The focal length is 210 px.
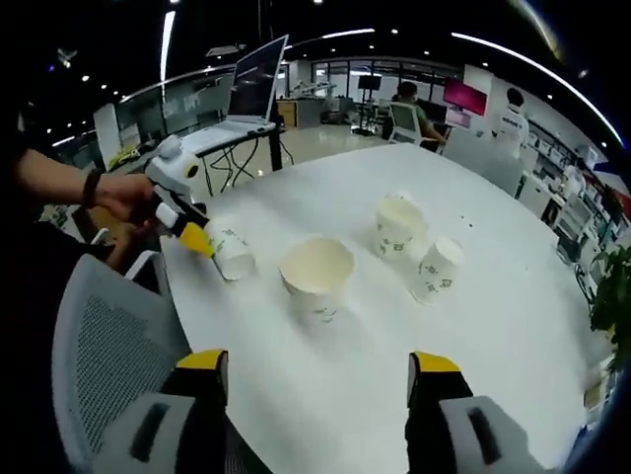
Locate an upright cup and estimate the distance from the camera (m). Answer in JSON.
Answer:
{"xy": [317, 276], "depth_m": 0.188}

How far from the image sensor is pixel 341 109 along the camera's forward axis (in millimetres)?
4098

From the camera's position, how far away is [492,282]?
0.29 m

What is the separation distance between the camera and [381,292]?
286 mm

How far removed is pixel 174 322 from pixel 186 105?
5.52 metres

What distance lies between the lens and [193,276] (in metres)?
0.30

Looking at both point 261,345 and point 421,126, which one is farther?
point 421,126

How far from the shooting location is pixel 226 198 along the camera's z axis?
472 millimetres

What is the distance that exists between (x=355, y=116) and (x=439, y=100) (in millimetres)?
2138

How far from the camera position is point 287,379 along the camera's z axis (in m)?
0.20

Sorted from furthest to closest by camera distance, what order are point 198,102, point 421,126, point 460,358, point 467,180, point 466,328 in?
1. point 198,102
2. point 421,126
3. point 467,180
4. point 466,328
5. point 460,358

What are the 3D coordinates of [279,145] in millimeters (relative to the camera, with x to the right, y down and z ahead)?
(-121, -347, 593)

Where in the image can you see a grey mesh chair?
[108, 336]

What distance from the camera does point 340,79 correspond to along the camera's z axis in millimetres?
3888

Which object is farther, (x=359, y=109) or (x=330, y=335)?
(x=359, y=109)

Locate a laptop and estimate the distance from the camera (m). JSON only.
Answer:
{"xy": [251, 89], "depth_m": 0.407}

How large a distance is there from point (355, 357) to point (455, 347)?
0.481 ft

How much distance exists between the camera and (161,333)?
0.22 meters

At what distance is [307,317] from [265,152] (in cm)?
308.6

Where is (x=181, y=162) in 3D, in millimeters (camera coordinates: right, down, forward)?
(-192, -130, 227)
